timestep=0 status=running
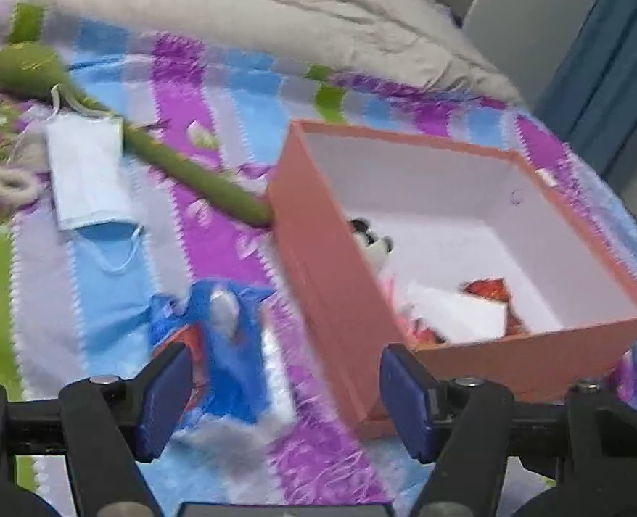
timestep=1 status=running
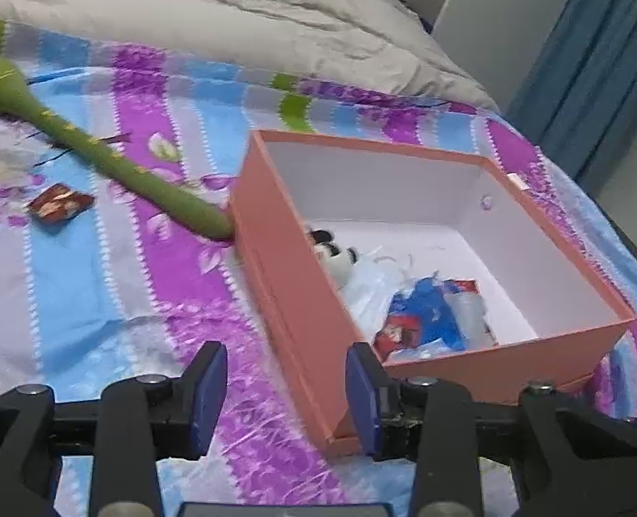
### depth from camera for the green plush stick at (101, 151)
58.7 cm

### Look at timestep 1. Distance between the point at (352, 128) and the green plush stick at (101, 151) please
45.2 cm

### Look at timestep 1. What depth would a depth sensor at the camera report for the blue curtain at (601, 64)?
218.5 cm

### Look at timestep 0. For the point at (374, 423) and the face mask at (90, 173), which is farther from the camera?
the face mask at (90, 173)

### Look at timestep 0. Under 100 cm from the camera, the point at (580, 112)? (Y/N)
N

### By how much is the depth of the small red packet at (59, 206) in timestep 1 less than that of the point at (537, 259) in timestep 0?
18.5 cm

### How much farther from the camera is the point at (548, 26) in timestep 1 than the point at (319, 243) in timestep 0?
185.2 cm

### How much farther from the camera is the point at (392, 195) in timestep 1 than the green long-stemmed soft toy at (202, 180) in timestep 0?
9.2 cm

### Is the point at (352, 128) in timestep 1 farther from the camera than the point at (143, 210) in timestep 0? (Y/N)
Y

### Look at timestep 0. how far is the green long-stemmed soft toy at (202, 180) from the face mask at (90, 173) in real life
13.0 cm

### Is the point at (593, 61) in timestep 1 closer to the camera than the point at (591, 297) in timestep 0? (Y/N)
N

